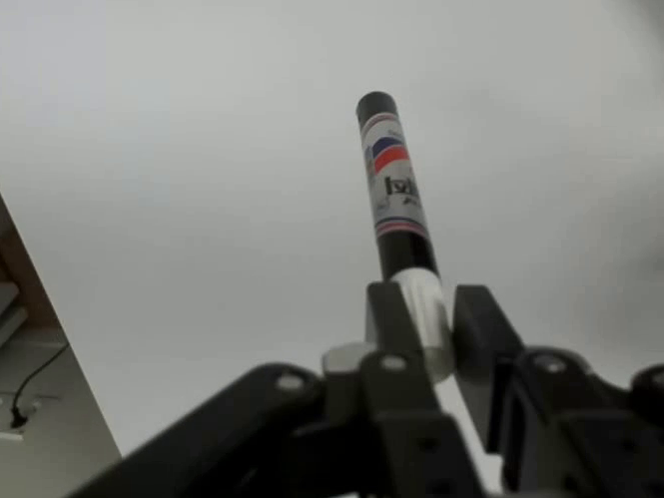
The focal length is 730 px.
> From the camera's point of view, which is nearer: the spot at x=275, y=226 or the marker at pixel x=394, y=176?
The marker at pixel x=394, y=176.
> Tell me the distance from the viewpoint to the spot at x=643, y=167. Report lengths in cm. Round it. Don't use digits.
Forty-one centimetres.
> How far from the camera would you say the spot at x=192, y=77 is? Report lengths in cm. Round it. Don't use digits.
Forty-eight centimetres.
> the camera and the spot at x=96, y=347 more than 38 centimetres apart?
Yep.
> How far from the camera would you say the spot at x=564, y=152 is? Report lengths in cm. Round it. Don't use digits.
Forty-two centimetres.
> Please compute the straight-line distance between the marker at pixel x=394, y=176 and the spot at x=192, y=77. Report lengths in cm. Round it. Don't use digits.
Thirty-one centimetres.
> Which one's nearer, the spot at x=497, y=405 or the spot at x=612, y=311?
The spot at x=497, y=405.
